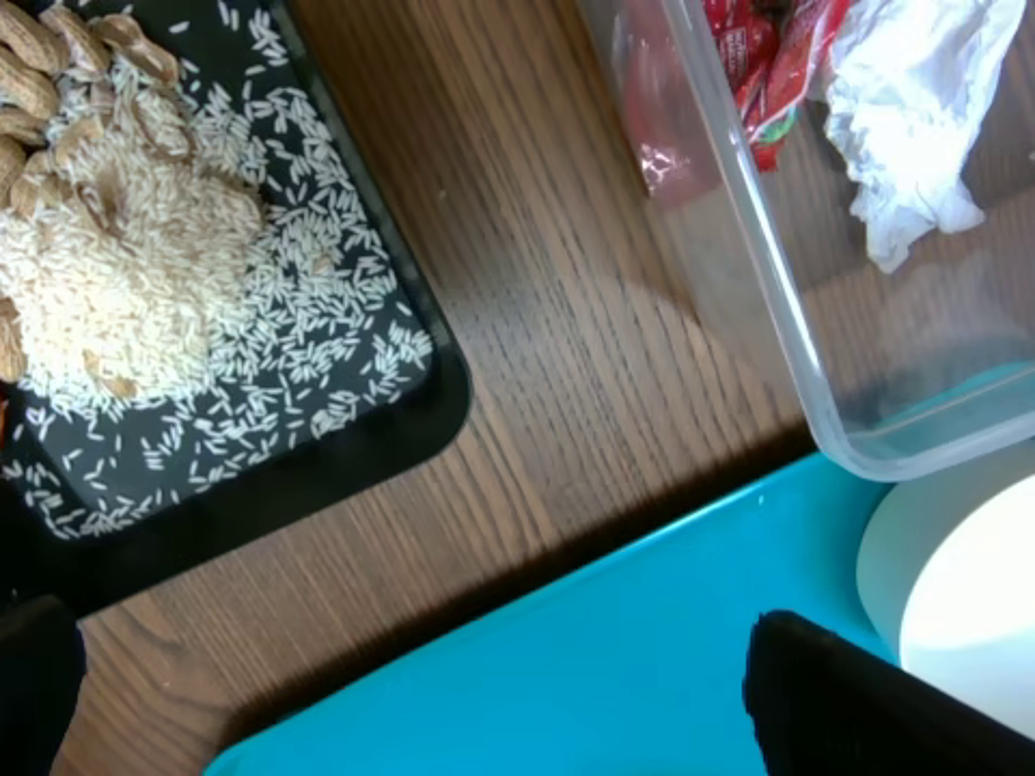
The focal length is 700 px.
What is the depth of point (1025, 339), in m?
0.263
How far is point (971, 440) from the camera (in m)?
0.165
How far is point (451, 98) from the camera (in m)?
0.230
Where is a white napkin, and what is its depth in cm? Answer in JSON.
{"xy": [919, 50], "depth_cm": 20.3}
